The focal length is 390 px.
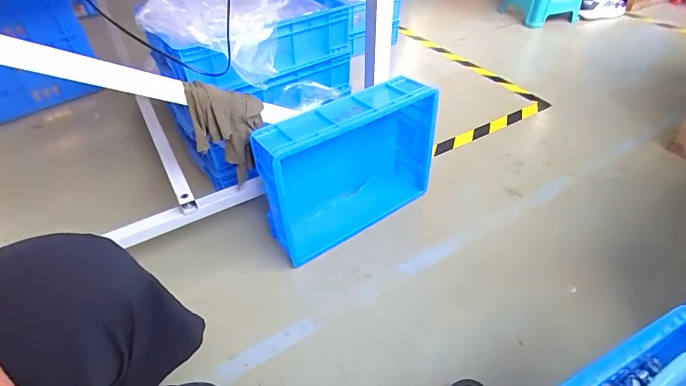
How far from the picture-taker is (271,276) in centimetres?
85.9

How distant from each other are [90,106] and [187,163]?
59.5cm

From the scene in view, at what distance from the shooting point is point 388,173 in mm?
1024

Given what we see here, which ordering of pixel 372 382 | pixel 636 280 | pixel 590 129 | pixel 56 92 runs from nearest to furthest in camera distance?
pixel 372 382 → pixel 636 280 → pixel 590 129 → pixel 56 92

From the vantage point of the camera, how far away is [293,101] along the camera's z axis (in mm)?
951

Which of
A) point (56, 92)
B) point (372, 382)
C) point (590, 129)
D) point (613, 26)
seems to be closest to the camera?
point (372, 382)

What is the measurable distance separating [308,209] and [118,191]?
0.876 metres

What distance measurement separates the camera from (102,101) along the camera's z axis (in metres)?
1.397

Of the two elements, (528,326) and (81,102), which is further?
(81,102)

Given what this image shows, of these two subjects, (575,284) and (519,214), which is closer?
(575,284)

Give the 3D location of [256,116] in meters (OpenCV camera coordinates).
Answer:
(-0.167, -0.147, 0.756)

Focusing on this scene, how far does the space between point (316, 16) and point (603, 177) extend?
2.855ft

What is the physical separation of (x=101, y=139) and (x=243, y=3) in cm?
79.0

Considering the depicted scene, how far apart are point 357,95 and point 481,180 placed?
1.372 ft

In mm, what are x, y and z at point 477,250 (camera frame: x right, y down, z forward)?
(301, 129, 880)

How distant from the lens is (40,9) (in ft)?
4.032

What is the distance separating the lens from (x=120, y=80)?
598 mm

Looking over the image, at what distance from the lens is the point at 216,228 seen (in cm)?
87.6

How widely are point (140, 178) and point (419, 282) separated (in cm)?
108.2

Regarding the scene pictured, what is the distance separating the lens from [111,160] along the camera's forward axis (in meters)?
1.389

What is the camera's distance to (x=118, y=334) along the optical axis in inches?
12.63

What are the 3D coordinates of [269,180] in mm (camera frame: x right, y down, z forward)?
(-145, -24, 775)

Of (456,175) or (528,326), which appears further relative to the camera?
(456,175)
